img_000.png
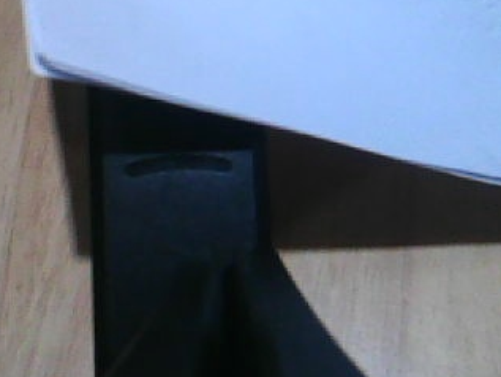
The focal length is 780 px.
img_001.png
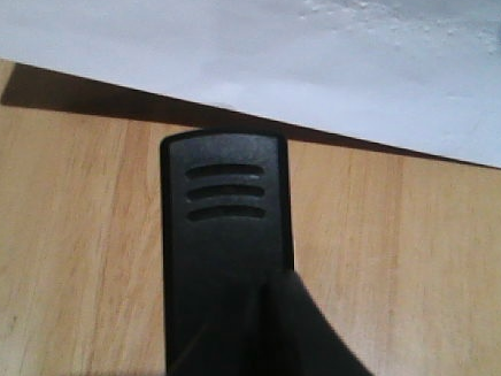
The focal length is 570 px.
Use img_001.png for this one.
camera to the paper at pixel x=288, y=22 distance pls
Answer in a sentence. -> Relative to the camera, the paper at pixel x=288, y=22 sits at a depth of 0.207 meters.
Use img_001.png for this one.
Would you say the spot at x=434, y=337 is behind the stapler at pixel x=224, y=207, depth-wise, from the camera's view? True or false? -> true
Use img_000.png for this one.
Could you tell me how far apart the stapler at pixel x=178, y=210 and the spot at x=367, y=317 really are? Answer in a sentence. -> The distance of the stapler at pixel x=178, y=210 from the spot at x=367, y=317 is about 0.095 meters.
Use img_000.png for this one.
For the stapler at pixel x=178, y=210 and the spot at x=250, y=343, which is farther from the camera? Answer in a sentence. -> Depth comparison of the stapler at pixel x=178, y=210 and the spot at x=250, y=343: the farther is the stapler at pixel x=178, y=210.
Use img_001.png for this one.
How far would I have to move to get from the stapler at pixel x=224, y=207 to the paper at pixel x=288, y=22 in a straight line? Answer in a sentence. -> The distance from the stapler at pixel x=224, y=207 to the paper at pixel x=288, y=22 is 0.102 meters.
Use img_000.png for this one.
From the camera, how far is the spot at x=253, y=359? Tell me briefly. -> The depth of the spot at x=253, y=359 is 0.090 meters.
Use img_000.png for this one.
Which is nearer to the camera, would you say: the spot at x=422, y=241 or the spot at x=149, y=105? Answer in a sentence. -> Between the spot at x=422, y=241 and the spot at x=149, y=105, the lens is nearest to the spot at x=149, y=105.
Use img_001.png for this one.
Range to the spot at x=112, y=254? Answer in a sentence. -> The camera sees the spot at x=112, y=254 at a depth of 0.217 meters.
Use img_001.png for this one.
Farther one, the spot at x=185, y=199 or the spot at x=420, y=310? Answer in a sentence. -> Between the spot at x=185, y=199 and the spot at x=420, y=310, the object deeper in the scene is the spot at x=420, y=310.
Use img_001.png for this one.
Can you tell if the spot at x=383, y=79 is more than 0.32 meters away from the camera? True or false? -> false
